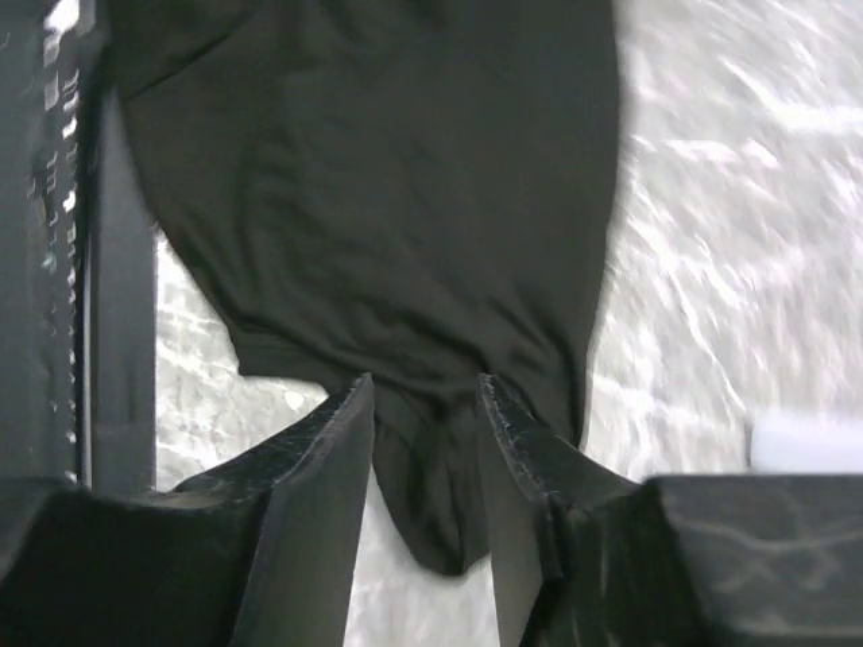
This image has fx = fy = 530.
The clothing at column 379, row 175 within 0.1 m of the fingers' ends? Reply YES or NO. NO
